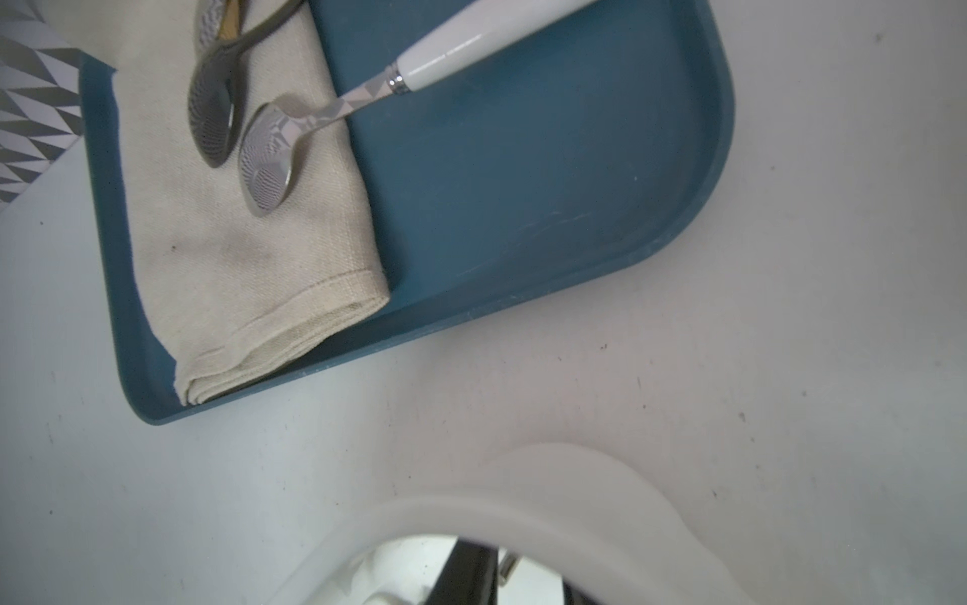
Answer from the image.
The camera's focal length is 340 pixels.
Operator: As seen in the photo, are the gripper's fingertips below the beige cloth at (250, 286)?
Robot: yes
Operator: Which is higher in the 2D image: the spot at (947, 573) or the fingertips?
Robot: the fingertips
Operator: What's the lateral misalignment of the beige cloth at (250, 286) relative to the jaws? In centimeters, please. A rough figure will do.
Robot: left by 10 cm
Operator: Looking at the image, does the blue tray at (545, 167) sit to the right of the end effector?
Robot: yes
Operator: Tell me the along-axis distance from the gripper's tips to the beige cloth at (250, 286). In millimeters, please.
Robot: 59 mm
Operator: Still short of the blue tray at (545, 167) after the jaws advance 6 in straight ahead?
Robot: no
